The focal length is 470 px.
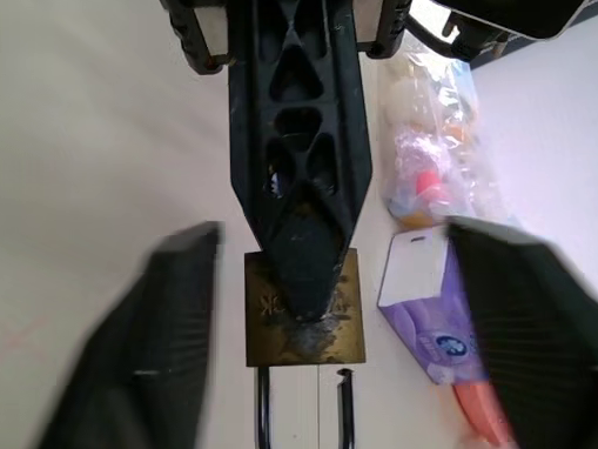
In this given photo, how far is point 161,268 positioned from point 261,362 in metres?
0.031

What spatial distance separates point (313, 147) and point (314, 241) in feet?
0.064

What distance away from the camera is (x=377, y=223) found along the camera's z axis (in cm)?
42.6

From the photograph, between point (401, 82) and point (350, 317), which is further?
point (401, 82)

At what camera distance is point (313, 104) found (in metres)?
0.097

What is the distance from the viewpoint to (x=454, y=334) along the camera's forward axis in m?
0.380

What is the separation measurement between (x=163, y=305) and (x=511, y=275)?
0.055m

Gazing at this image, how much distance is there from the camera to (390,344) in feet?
1.267

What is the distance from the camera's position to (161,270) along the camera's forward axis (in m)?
0.078

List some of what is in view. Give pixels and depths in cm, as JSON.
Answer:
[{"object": "brass padlock", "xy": [304, 335], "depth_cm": 9.6}]

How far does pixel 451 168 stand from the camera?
0.466m

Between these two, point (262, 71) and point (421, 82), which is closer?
point (262, 71)

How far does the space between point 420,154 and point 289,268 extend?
0.376 meters

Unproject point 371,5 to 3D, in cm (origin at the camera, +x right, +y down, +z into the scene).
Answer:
(1.8, -5.4, 11.4)

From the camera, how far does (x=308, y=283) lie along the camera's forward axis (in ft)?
0.309

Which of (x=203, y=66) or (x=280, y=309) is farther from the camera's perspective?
(x=203, y=66)

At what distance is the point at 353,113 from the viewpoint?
9.9cm

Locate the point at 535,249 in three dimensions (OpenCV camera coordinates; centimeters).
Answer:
(3.8, 0.4, 7.7)
